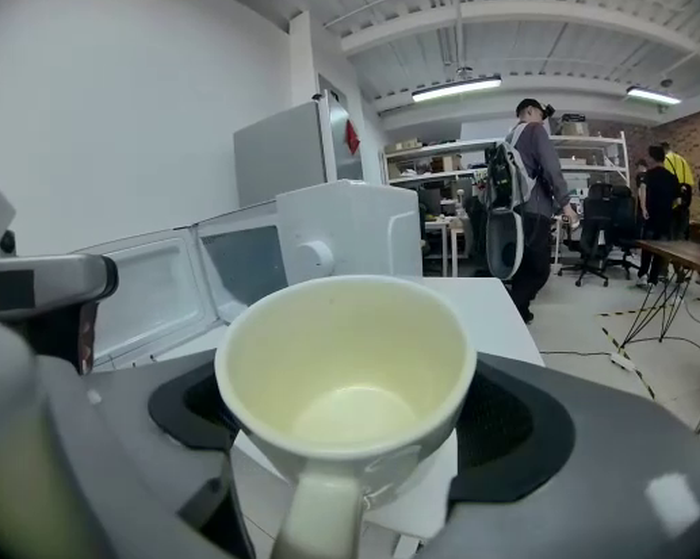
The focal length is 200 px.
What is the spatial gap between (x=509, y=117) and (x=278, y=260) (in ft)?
13.579

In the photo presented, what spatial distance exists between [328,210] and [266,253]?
1.505ft

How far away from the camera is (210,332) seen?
0.429 m

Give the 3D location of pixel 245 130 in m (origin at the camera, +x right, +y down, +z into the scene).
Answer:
(-0.504, -0.692, 0.757)

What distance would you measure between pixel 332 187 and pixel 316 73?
68.11 inches

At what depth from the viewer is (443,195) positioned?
2840 millimetres

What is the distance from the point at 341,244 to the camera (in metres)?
0.177

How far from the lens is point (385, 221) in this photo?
0.729 feet

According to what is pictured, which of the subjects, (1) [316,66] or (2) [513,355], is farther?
(1) [316,66]

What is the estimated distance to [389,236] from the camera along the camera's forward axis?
230 mm

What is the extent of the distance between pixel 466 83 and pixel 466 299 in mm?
2780

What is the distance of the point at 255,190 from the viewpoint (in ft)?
2.785

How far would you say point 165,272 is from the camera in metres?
0.347

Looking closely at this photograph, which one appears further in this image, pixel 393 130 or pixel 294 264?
pixel 393 130

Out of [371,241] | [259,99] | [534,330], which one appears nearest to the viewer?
[371,241]

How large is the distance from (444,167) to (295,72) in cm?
249.1

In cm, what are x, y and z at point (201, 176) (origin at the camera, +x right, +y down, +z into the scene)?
(-71.6, -46.9, 77.2)

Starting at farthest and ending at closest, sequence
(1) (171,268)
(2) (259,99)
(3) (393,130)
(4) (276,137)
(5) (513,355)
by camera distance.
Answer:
(3) (393,130), (2) (259,99), (4) (276,137), (1) (171,268), (5) (513,355)

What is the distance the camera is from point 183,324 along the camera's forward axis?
381 mm

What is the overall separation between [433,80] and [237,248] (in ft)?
11.440

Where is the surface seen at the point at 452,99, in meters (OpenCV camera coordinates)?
(1.658, -2.829, 2.301)

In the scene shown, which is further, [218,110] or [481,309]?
[218,110]

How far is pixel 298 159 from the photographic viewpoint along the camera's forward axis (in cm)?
73.9
